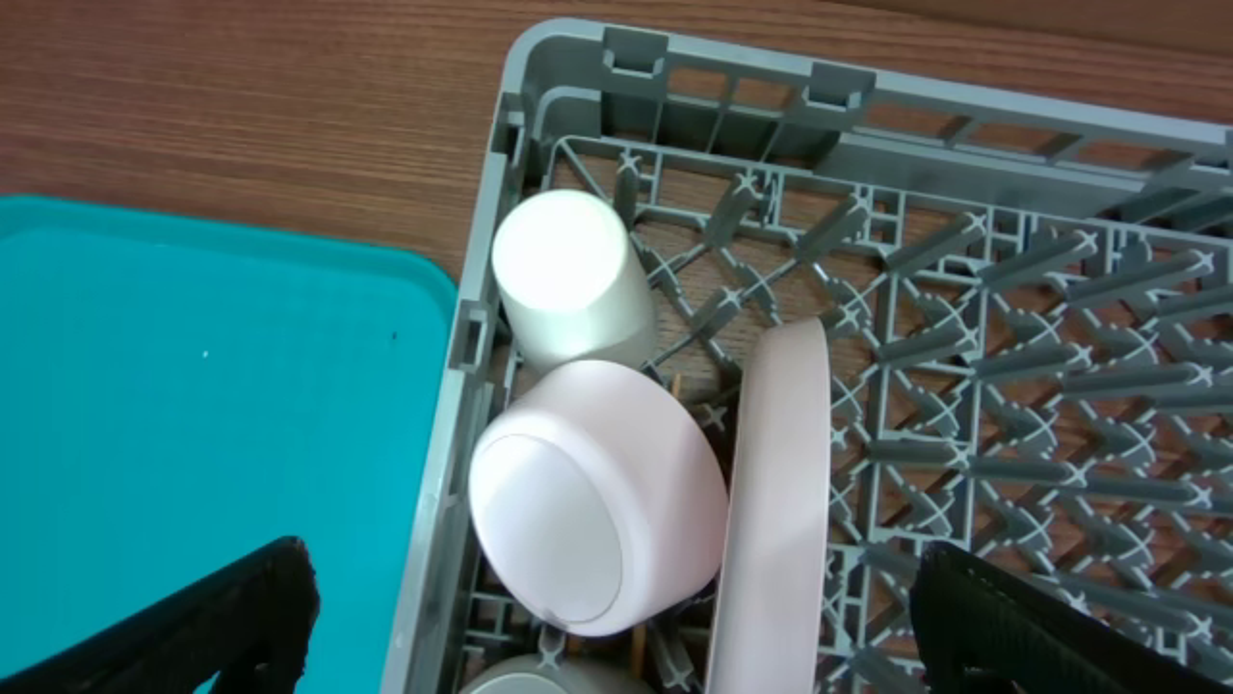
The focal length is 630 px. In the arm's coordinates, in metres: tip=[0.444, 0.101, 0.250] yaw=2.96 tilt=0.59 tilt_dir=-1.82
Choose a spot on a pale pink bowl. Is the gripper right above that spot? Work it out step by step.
Pale pink bowl: pixel (596, 492)
Spot straight below the gripper: (595, 495)
Offset right in the picture ≈ 0.000 m
Offset up in the picture ≈ 0.001 m
Picture right, in the arm's axes = (cos(yaw), sin(yaw)) = (cos(2.96), sin(2.96)) = (-0.984, 0.181)
Picture up, in the arm's axes = (-sin(yaw), cos(yaw)) = (-0.181, -0.984)
Move = offset right * picture right + offset up * picture up = 0.000 * (-0.984, 0.181) + 0.001 * (-0.181, -0.984) = (0.000, -0.001) m
Goal = tip + move = (0.444, 0.101) + (0.000, -0.001) = (0.444, 0.100) m
Distance to move = sqrt(0.000^2 + (-0.001)^2) = 0.001 m
Lined up (within 0.02 m)? 0.001 < 0.02, so yes
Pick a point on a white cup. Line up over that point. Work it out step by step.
White cup: pixel (565, 276)
Spot straight below the gripper: (595, 495)
Offset right in the picture ≈ -0.013 m
Offset up in the picture ≈ 0.088 m
Picture right, in the arm's axes = (cos(yaw), sin(yaw)) = (cos(2.96), sin(2.96)) = (-0.984, 0.181)
Picture up, in the arm's axes = (-sin(yaw), cos(yaw)) = (-0.181, -0.984)
Move = offset right * picture right + offset up * picture up = -0.013 * (-0.984, 0.181) + 0.088 * (-0.181, -0.984) = (-0.003, -0.089) m
Goal = tip + move = (0.444, 0.101) + (-0.003, -0.089) = (0.441, 0.012) m
Distance to move = sqrt((-0.003)^2 + (-0.089)^2) = 0.089 m
Lined up before the move (within 0.02 m)? 0.089 >= 0.02, so no
